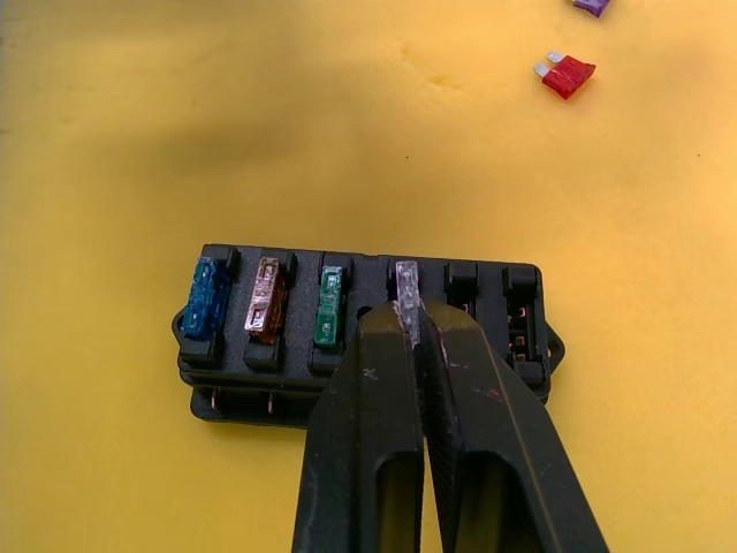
Looking at this photo, is the point at (530, 20) or the point at (511, 164) farther from where the picture was taken? Tell me briefly.
Answer: The more distant is the point at (530, 20).
How far would I have to move to get from the point at (688, 343) to the point at (476, 294) in a straight line in inches? Tell me briefly.
Answer: approx 2.9 inches
Estimate depth: the point at (580, 157). Give it in inches. Tell me briefly.
Answer: 6.6 inches or so.
Need depth of the point at (476, 294) from the camera. Give it in inches. Tell me briefly.
Answer: 4.9 inches.
The point at (688, 343): less than 10 inches from camera? Reply YES or NO.
Answer: YES
camera to the point at (660, 149) distance pls
Give it in inches. Tell me briefly.
Answer: 6.7 inches or so.
At what distance from the camera does the point at (631, 444) appear in inches? Tell me briefly.
Answer: 5.1 inches from the camera.
What's the 3D distance the point at (631, 444) to the point at (580, 157) in inches? Tell me briefly.
Answer: It comes to 3.9 inches.
